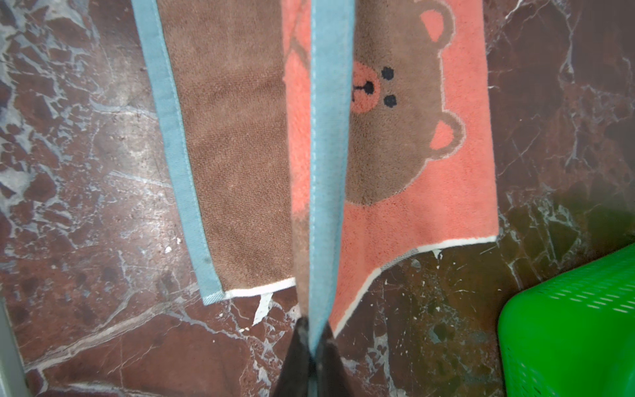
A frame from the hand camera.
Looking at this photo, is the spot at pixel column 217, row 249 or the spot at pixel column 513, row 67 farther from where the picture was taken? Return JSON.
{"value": "spot at pixel column 513, row 67"}

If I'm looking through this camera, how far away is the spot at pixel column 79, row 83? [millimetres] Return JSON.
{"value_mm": 138}

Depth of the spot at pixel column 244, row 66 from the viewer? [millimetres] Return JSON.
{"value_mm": 157}

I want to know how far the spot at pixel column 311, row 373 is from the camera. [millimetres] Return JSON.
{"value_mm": 70}

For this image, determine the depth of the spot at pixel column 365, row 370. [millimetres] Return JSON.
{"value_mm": 196}

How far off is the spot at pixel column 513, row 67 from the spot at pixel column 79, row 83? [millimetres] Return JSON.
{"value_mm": 345}

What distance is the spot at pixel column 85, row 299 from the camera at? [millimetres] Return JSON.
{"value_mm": 146}

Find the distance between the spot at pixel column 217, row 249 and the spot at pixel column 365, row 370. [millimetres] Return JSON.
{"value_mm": 161}

